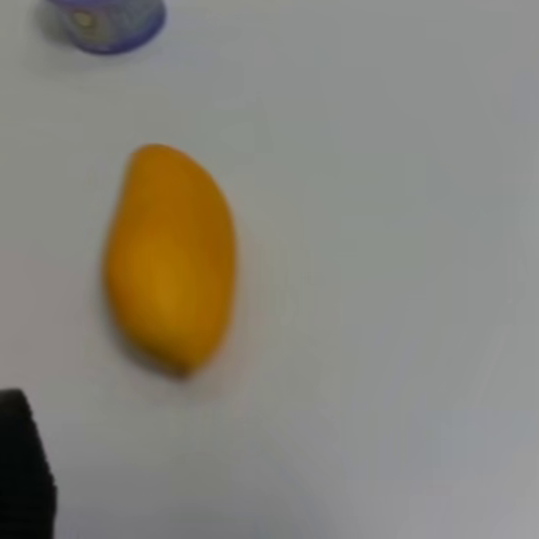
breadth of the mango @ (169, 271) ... 6 centimeters
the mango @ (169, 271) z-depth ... 40 centimeters
